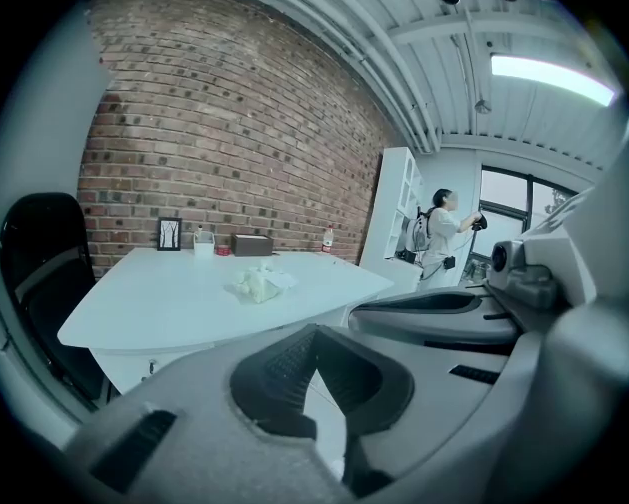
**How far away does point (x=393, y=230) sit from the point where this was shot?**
Its depth is about 1.36 m.

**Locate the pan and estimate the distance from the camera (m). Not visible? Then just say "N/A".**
N/A

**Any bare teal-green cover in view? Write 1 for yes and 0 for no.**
0

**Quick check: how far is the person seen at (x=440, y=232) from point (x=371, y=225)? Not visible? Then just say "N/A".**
About 0.68 m.

